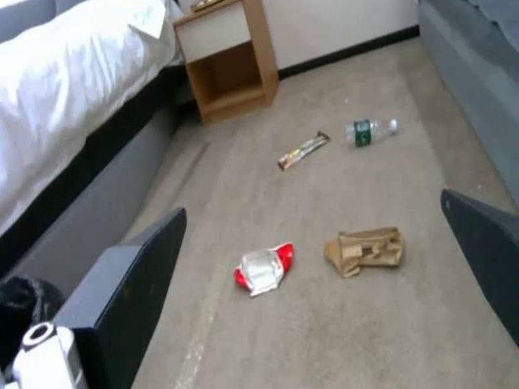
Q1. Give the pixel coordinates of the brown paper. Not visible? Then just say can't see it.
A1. (366,251)

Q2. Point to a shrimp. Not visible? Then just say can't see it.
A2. can't see it

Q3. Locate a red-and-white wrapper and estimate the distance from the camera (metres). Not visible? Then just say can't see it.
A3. (262,267), 0.786 m

